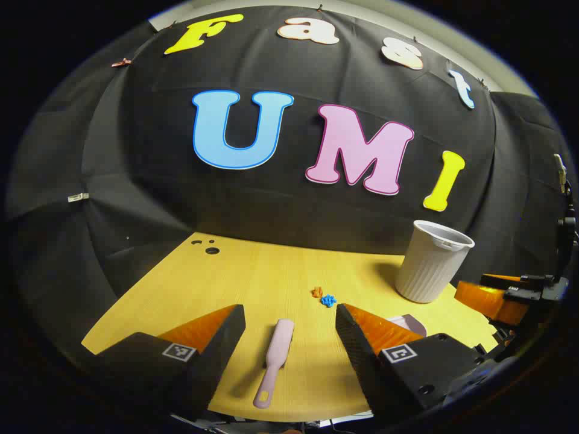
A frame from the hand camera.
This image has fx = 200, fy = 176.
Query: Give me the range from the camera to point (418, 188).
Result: 0.612 m.
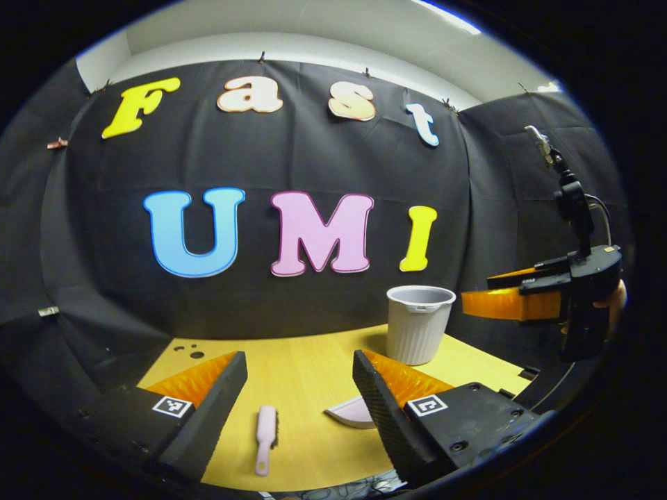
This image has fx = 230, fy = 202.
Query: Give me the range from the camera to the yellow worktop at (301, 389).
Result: 0.470 m.
